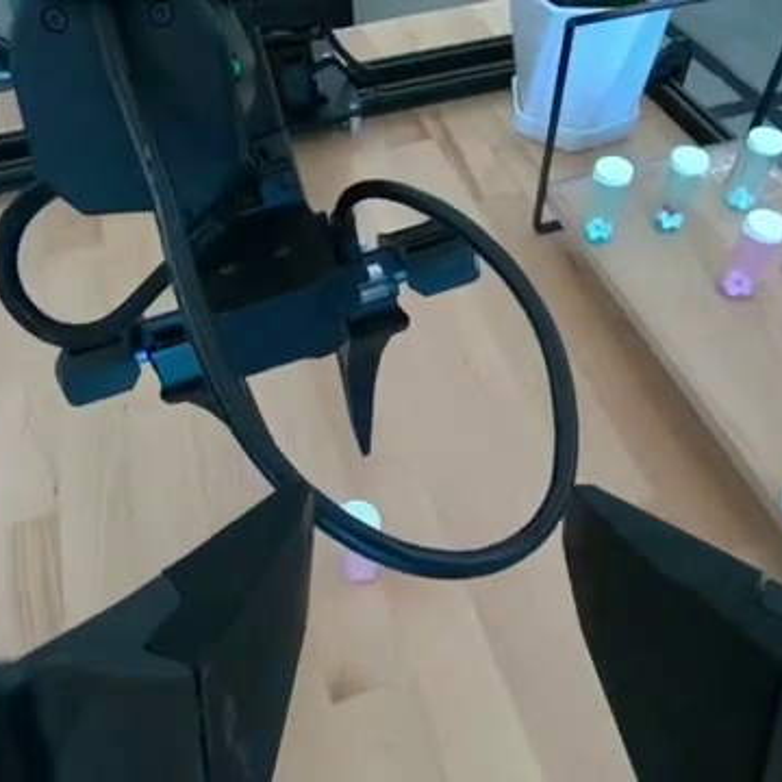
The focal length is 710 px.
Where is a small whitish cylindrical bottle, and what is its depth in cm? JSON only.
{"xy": [763, 148], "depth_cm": 51.7}
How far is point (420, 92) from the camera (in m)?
0.744
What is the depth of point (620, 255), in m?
0.532
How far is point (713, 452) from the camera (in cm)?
47.5
